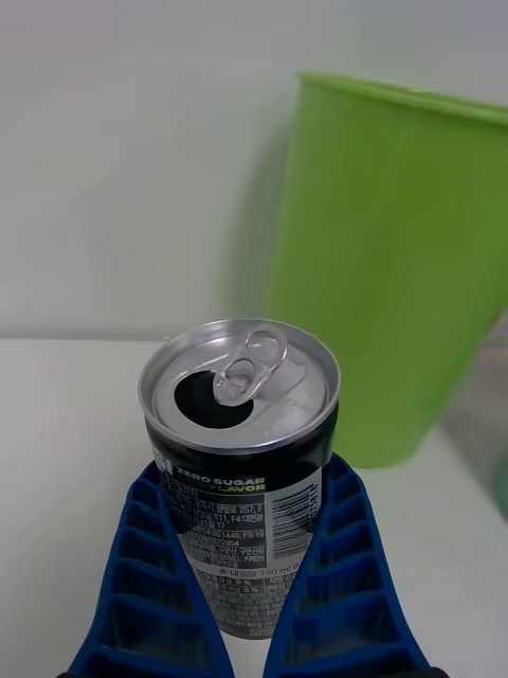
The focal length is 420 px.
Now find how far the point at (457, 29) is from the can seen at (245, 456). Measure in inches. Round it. 13
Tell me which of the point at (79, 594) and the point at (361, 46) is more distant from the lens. point at (361, 46)
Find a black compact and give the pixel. not found
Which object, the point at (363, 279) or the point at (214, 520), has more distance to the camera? point at (363, 279)
